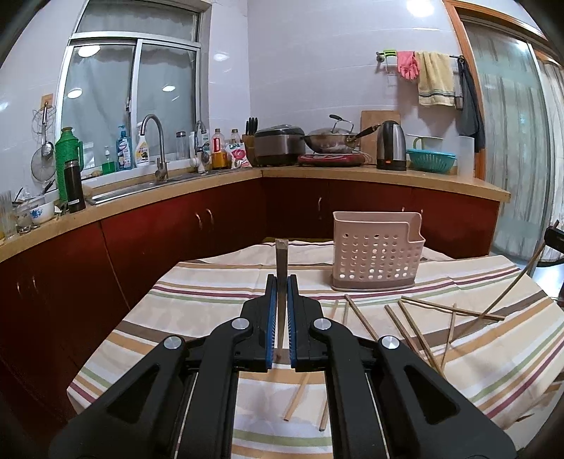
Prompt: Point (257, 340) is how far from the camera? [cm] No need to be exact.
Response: 7 centimetres

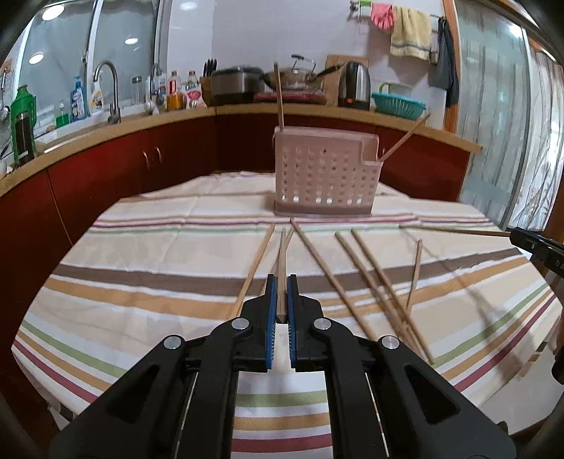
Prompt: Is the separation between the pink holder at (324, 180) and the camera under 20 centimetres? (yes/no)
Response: no

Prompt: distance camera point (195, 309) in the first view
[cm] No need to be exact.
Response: 37 centimetres

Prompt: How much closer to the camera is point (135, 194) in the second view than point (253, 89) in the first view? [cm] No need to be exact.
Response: 95 centimetres

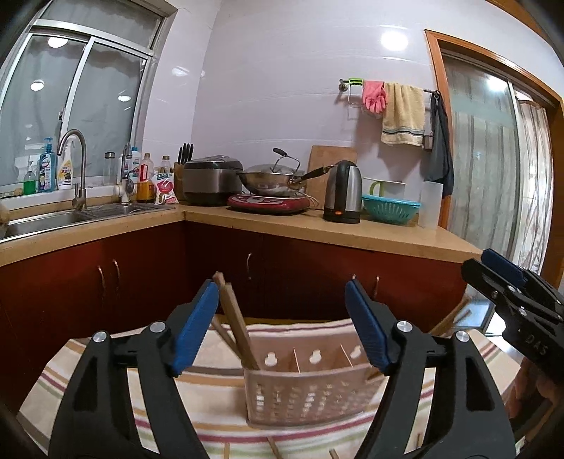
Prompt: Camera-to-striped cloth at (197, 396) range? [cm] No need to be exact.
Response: 25 centimetres

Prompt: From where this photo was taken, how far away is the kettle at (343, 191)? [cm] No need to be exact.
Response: 75 centimetres

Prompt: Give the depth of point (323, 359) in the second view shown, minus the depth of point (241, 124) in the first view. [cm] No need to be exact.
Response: -157 centimetres

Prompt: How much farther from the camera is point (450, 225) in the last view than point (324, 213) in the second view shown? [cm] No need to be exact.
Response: 76 centimetres

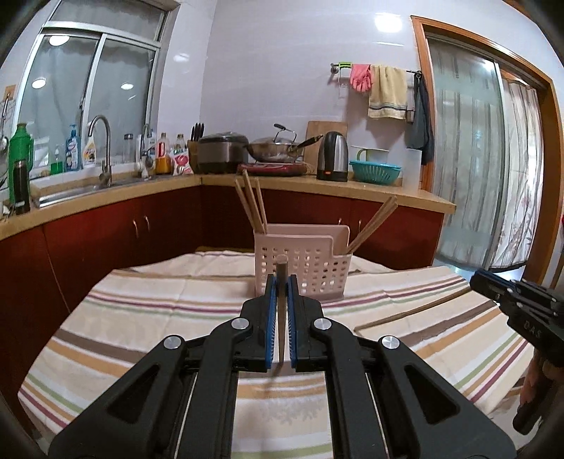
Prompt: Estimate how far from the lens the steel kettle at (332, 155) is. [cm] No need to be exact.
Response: 90 centimetres

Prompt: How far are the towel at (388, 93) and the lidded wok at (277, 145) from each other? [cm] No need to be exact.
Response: 73 centimetres

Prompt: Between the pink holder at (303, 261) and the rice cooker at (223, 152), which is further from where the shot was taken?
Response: the rice cooker

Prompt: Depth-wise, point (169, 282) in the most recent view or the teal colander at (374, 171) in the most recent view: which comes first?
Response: point (169, 282) in the most recent view

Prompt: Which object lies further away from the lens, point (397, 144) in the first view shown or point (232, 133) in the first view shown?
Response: point (232, 133) in the first view shown

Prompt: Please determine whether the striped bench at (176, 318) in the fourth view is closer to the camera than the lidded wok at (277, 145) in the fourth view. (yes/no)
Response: yes

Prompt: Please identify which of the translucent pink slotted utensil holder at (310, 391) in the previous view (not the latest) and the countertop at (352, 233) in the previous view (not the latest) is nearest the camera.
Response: the translucent pink slotted utensil holder

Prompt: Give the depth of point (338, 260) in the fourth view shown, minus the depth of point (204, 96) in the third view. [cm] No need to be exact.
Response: -99 centimetres

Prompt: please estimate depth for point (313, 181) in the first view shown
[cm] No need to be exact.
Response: 93 centimetres

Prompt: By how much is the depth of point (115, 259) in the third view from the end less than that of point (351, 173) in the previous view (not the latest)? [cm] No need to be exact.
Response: 48 centimetres

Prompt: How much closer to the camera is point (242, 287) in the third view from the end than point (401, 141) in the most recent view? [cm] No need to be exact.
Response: 86 centimetres

